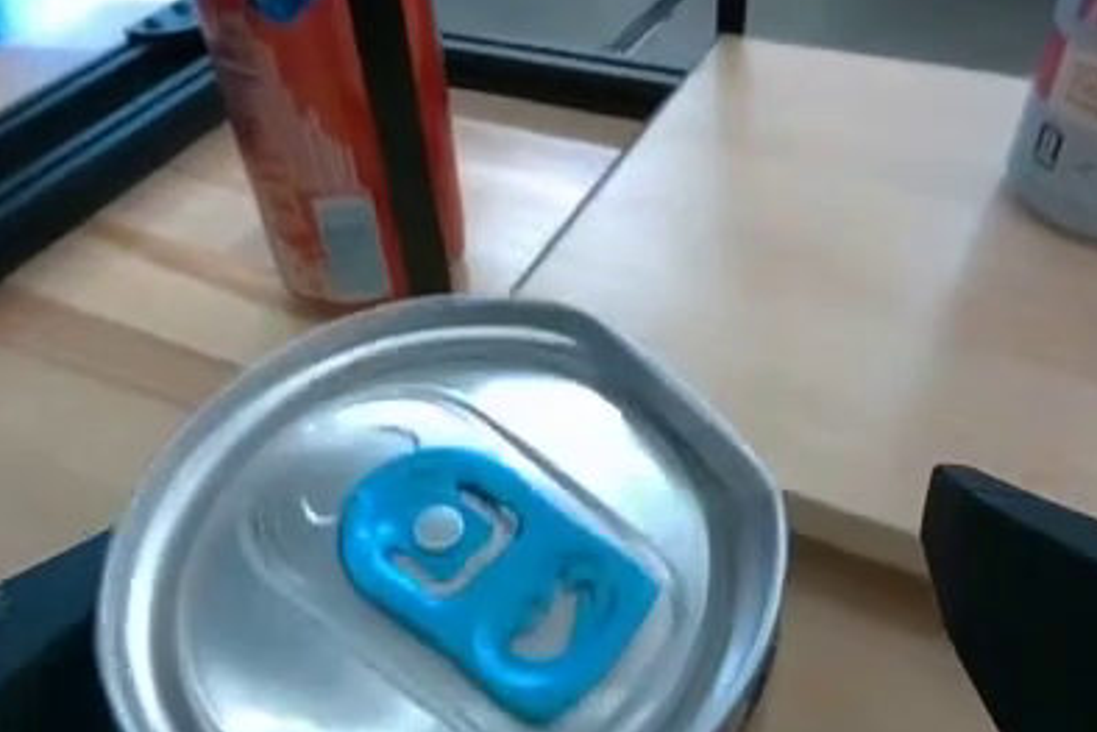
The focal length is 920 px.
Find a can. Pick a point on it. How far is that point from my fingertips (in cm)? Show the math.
Where the fingertips would meet: pixel (620, 516), depth ~ 10.9 cm
Can: pixel (449, 558), depth ~ 7.7 cm
Ahead = object depth - fingertip depth = 7.7 - 10.9 = -3.2 cm
Right of the fingertips ~ -1.7 cm
Down from the fingertips ~ -0.2 cm
Distance = sqrt(ahead**2 + right**2 + down**2) = sqrt((-3.2)**2 + (-1.7)**2 + (-0.2)**2) = 3.6 cm
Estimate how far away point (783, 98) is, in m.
0.310
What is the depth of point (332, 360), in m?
0.089
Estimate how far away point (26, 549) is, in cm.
24.8
